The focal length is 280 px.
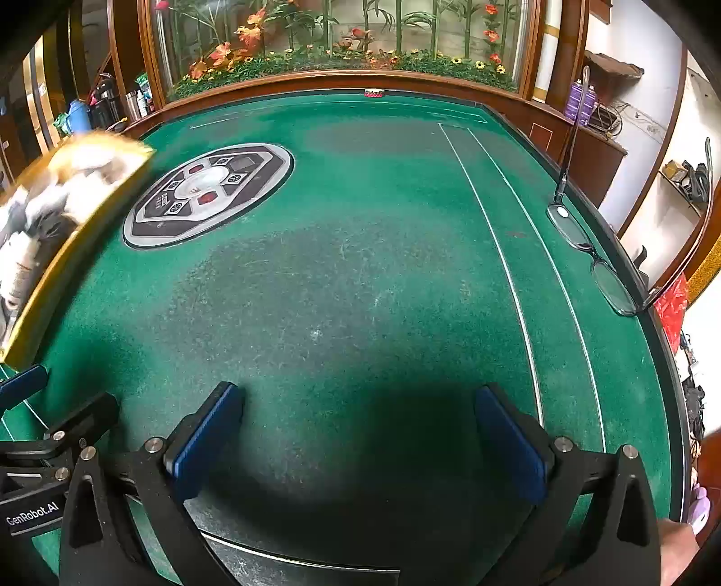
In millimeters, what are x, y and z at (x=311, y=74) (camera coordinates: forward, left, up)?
(844, 196, 949)

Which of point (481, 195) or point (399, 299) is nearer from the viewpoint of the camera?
point (399, 299)

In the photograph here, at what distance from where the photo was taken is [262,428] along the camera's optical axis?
0.339ft

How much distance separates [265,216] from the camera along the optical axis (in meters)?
0.187

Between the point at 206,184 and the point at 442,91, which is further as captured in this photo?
the point at 442,91

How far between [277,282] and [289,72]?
4.145ft

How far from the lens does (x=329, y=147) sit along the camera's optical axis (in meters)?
0.262

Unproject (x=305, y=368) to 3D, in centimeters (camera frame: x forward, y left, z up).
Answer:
(12.0, 2.4, -2.9)

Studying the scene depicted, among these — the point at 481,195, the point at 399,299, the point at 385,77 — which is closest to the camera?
the point at 399,299

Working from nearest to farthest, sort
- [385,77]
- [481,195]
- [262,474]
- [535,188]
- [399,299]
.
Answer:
[262,474] < [399,299] < [481,195] < [535,188] < [385,77]

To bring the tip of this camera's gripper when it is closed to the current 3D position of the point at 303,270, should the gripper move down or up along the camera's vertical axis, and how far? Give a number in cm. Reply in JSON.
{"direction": "up", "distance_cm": 5.5}

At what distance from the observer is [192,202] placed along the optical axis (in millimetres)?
206

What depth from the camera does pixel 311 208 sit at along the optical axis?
191mm

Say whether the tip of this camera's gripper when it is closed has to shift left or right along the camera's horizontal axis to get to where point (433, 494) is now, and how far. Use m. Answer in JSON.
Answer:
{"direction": "right", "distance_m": 0.028}

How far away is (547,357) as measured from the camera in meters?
0.121

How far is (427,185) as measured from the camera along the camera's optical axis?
21.4cm

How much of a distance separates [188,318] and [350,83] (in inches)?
46.25

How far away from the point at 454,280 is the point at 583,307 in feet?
0.321

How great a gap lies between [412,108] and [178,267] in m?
0.430

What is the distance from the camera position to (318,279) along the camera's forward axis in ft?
0.495

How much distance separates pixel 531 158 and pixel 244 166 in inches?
13.93

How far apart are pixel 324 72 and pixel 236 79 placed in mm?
424

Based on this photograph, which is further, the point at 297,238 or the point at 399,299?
the point at 297,238

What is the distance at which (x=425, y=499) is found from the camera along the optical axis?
86mm

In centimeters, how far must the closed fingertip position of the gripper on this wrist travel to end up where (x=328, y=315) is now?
3.5

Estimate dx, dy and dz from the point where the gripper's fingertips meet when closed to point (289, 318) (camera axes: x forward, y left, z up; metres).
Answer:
(0.006, 0.036, 0.029)

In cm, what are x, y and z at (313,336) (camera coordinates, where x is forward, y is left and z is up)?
(13.0, 2.2, -1.6)
